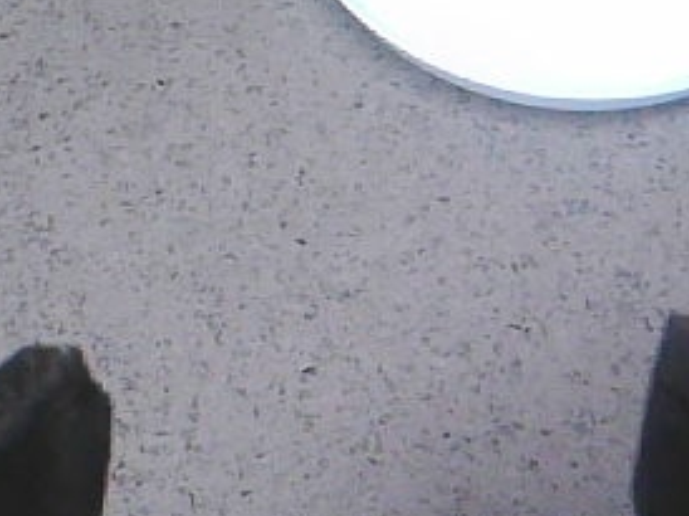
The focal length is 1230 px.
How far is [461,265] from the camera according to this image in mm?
333

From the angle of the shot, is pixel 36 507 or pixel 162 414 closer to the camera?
pixel 36 507

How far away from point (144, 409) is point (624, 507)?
0.123 meters

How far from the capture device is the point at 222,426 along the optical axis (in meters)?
0.320

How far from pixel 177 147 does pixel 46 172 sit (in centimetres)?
3.8

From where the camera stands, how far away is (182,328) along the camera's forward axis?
13.08 inches

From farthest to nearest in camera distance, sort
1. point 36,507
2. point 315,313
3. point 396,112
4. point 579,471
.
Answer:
point 396,112 → point 315,313 → point 579,471 → point 36,507

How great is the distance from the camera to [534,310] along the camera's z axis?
326 mm

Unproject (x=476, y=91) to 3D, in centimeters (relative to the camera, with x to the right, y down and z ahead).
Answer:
(3.7, -4.6, 34.1)

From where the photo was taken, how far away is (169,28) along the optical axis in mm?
375

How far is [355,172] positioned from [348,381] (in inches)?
2.43

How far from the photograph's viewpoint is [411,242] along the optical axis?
13.29 inches

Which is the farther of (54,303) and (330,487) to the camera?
(54,303)

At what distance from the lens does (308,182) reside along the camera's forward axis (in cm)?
34.8

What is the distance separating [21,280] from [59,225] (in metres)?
0.019

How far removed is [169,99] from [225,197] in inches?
1.50

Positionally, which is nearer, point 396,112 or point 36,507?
point 36,507

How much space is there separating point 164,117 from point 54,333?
7.1 cm

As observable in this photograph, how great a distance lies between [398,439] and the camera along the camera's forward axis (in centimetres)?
31.5

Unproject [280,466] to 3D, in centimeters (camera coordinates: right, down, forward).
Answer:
(-1.6, 5.2, 31.4)

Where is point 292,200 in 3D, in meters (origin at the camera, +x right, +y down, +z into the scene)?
(-0.014, -0.016, 0.346)

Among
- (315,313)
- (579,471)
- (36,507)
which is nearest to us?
(36,507)

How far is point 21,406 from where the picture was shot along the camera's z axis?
0.335 feet
